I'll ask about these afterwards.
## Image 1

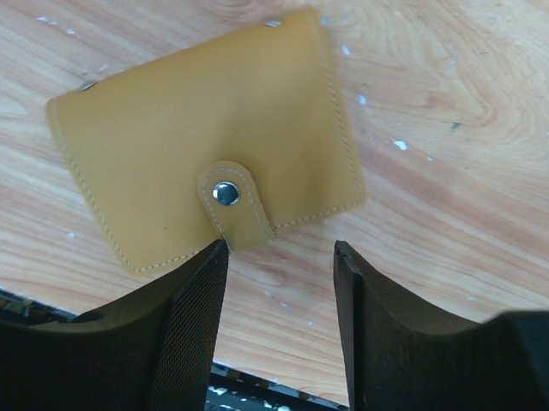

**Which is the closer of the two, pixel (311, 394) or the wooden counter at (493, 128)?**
The wooden counter at (493, 128)

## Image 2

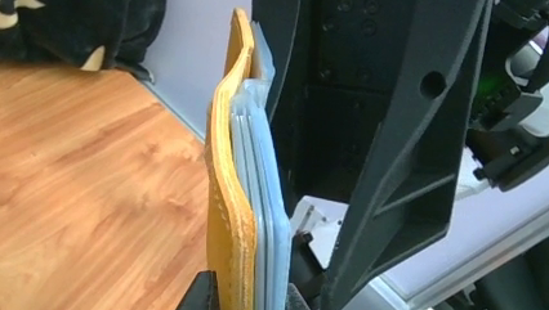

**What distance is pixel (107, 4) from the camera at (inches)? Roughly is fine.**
28 in

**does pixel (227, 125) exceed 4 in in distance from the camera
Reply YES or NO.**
YES

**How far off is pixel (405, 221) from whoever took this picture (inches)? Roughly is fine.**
8 in

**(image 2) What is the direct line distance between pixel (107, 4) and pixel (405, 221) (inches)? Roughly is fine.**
24 in

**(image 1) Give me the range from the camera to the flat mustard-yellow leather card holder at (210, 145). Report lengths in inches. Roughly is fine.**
6 in

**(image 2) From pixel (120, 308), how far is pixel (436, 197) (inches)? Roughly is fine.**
18 in

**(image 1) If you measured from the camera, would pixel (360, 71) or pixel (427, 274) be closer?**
Pixel (360, 71)

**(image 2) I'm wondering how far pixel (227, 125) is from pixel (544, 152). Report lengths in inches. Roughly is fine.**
19 in

